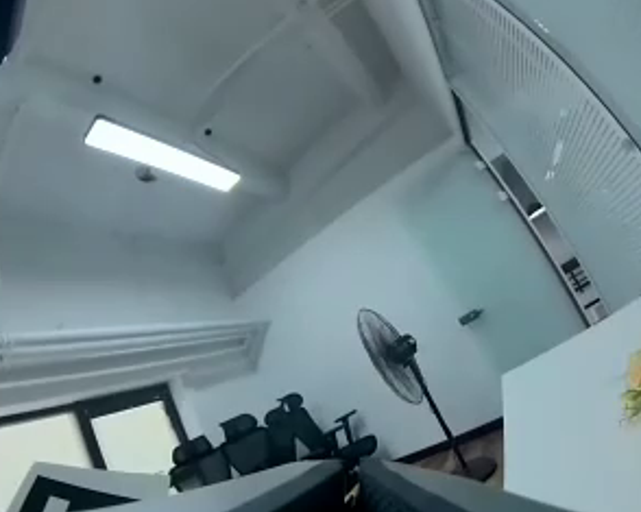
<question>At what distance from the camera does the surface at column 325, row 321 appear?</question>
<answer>~3.25 meters</answer>
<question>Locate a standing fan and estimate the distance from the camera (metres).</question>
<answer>column 393, row 356, 2.16 meters</answer>
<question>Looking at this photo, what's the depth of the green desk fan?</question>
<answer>Can't see any green desk fan</answer>
